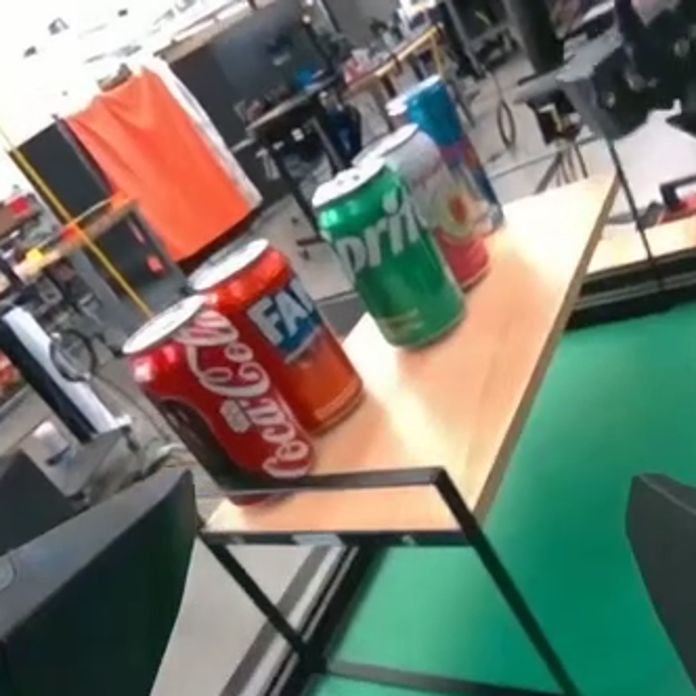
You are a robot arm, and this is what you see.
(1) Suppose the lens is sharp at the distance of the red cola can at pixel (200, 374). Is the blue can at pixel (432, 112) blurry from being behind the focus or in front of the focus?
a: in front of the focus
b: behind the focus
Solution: b
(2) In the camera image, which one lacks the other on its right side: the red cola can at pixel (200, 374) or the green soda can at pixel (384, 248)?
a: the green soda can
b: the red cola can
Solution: a
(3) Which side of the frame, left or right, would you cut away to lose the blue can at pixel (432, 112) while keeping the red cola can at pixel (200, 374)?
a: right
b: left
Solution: a
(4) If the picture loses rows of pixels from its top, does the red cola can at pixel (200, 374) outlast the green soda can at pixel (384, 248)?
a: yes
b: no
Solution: a
